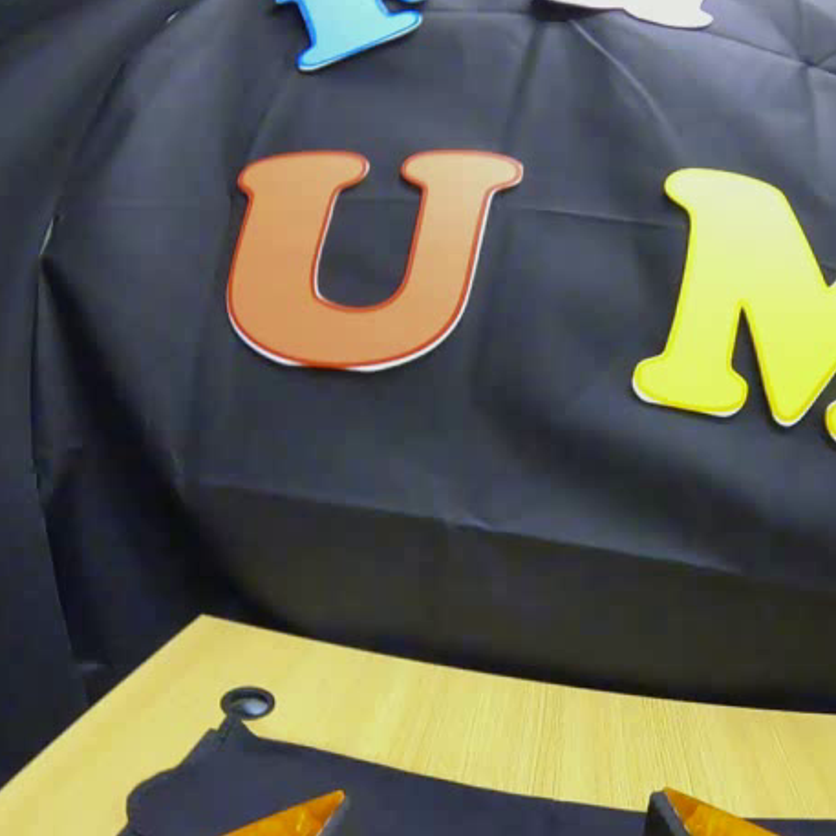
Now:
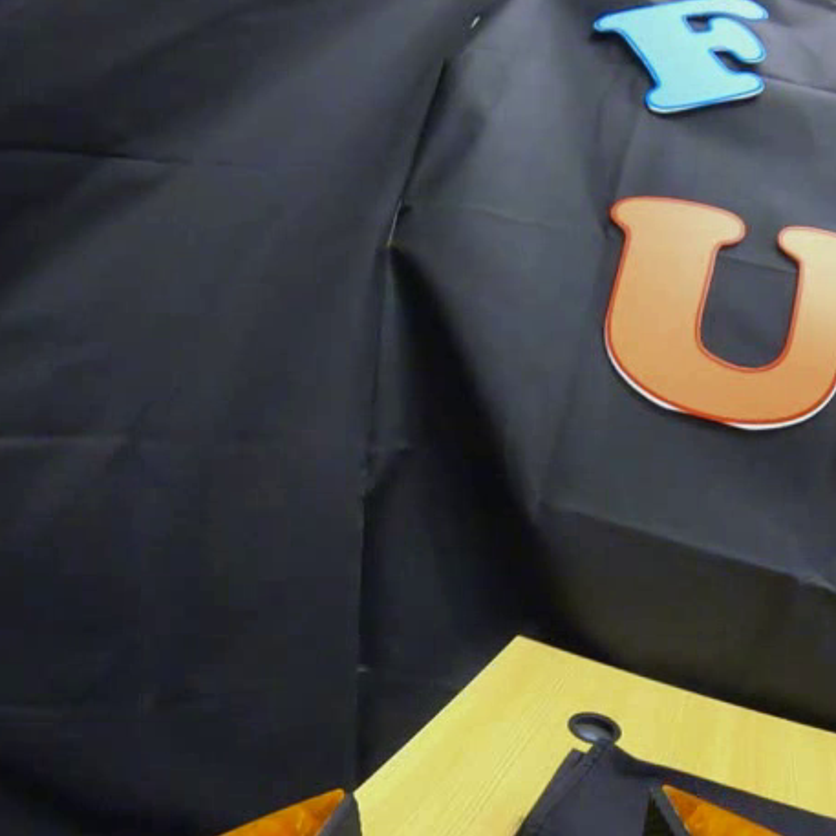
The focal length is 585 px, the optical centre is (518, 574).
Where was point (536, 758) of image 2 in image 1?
[177, 741]
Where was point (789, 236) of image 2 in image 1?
[415, 164]
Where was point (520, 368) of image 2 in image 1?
[157, 349]
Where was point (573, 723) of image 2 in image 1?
[229, 700]
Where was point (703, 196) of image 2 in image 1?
[332, 143]
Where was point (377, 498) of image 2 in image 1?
[63, 500]
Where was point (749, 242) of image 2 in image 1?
[372, 178]
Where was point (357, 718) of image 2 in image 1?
hidden
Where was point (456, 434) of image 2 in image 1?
[113, 425]
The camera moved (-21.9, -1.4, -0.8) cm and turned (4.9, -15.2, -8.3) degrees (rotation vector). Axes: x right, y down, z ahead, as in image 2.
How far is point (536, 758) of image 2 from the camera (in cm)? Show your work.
Same point in image 1: (177, 741)
Lens distortion: too large to triangulate
Depth by eye ≈ 49.3 cm
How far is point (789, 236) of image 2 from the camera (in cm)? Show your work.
Same point in image 1: (415, 164)
Lens distortion: too large to triangulate
Depth by eye ≈ 51.2 cm
